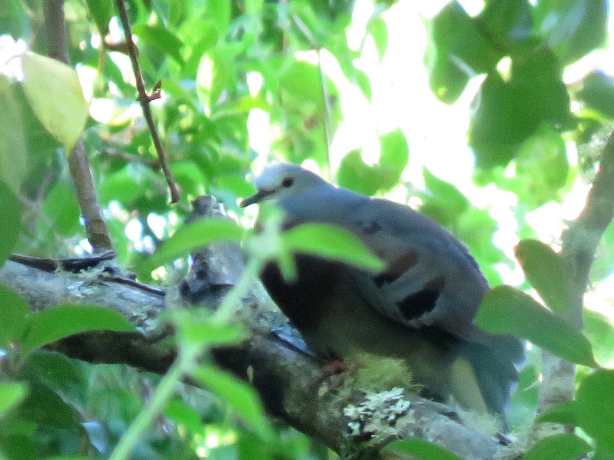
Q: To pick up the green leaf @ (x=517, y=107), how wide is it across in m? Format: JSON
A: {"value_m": 0.05}
